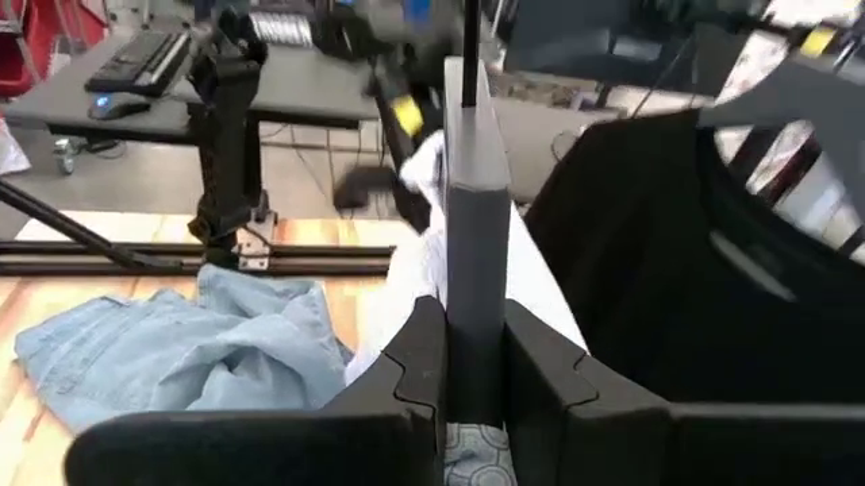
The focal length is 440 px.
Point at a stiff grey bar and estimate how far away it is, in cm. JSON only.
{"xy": [476, 177], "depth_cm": 7.9}
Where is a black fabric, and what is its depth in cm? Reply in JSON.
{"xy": [712, 339], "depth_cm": 37.7}
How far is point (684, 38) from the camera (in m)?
1.018
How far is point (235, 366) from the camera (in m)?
0.569
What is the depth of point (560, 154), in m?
1.090
